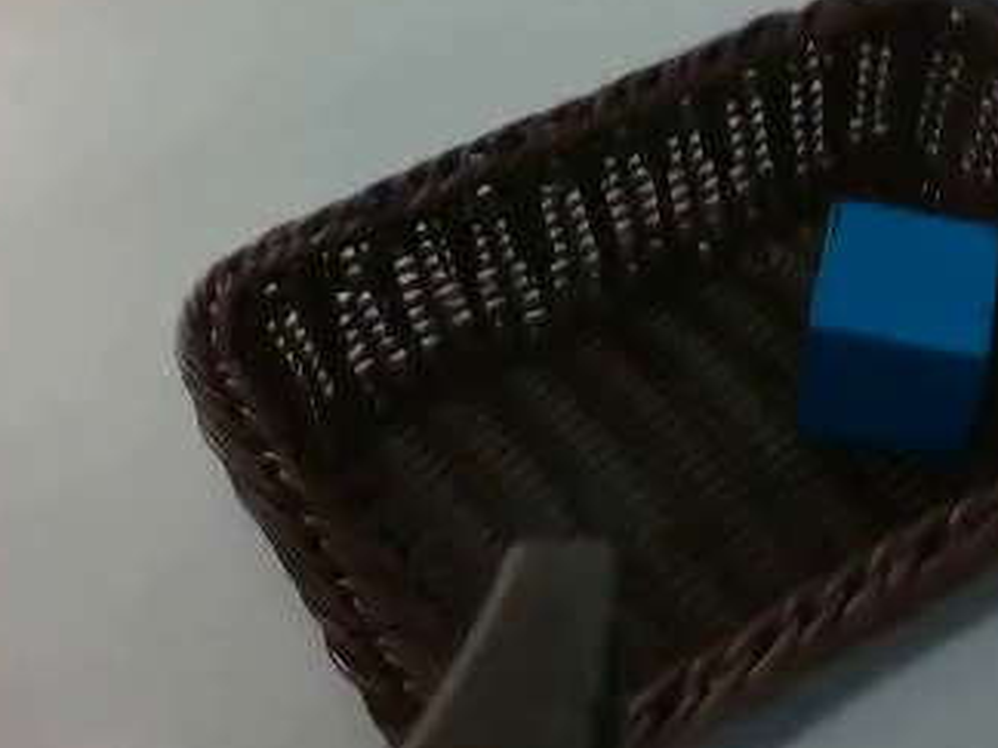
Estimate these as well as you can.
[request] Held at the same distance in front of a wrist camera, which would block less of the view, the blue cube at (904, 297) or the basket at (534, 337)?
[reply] The blue cube.
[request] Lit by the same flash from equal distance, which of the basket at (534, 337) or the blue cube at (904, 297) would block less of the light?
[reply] The blue cube.
